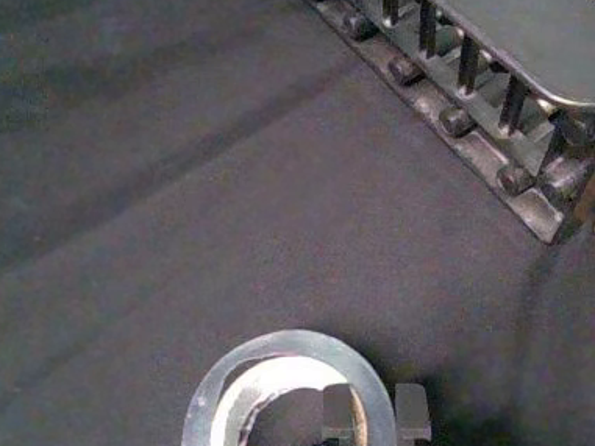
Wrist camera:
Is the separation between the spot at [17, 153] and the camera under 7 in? no
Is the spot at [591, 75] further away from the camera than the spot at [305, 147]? no
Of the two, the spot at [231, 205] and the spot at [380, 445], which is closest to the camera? It looks like the spot at [380, 445] is nearer.
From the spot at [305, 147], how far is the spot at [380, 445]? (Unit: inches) Close to 4.7 in.
